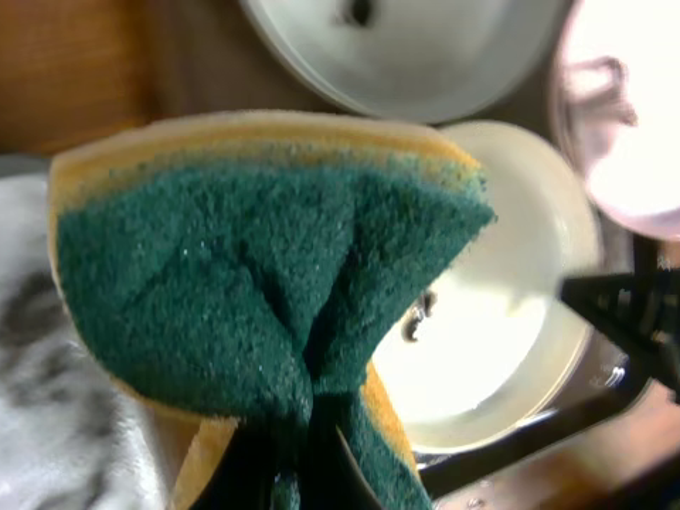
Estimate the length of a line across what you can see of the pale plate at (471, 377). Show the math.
True size ≈ 20.2 cm
Edge pixels: (450, 451), (542, 140)
Size in the image = sqrt((542 - 450)^2 + (451 - 140)^2) = 324 px
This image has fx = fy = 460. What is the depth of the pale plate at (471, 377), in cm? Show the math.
Depth = focal length * true size / size in the image = 460 * 20.2 / 324 = 28.7 cm
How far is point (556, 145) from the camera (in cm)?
28.5
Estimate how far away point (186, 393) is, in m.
0.080
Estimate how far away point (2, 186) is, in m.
0.191
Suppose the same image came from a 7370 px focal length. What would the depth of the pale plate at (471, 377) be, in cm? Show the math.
Depth = focal length * true size / size in the image = 7370 * 20.2 / 324 = 459.5 cm
